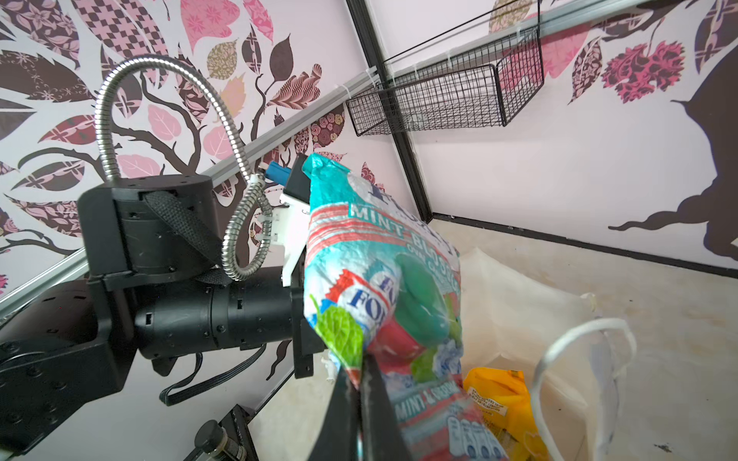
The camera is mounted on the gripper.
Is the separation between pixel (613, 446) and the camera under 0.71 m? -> yes
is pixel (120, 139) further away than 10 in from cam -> yes
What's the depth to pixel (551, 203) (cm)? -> 58.4 cm
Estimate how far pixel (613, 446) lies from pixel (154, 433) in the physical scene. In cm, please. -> 77.5 cm
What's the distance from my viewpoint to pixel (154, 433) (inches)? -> 20.7 in
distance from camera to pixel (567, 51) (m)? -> 0.434 m
